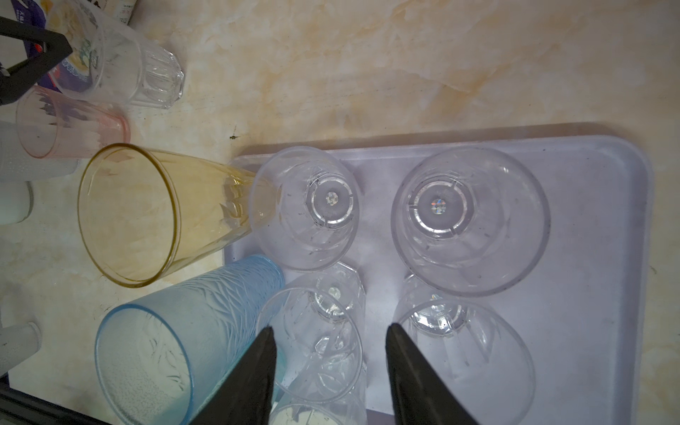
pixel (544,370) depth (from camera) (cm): 20.9
